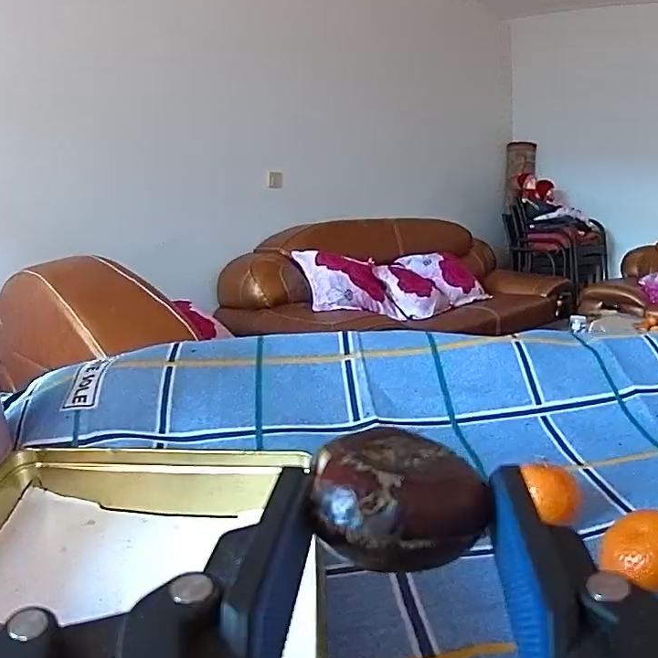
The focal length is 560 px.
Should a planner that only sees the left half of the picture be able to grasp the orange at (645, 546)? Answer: no
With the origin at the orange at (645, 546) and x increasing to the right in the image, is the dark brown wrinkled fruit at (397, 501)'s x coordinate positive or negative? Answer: negative
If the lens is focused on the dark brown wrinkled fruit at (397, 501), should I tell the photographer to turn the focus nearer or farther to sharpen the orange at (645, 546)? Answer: farther
